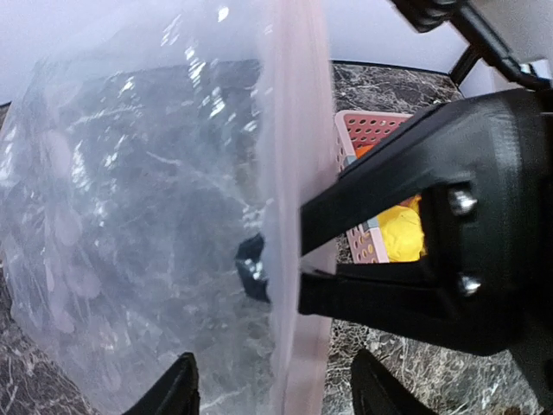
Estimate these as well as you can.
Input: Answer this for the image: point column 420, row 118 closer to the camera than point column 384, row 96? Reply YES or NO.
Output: YES.
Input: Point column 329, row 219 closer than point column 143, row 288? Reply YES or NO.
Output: YES.
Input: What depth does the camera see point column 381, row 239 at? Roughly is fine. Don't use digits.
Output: Twenty-five centimetres.
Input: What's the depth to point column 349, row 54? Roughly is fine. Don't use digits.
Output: Fifty-two centimetres.
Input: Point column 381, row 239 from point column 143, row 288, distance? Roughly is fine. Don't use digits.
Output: Twenty-four centimetres.
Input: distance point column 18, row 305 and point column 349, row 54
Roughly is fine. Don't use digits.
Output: Sixty-seven centimetres.
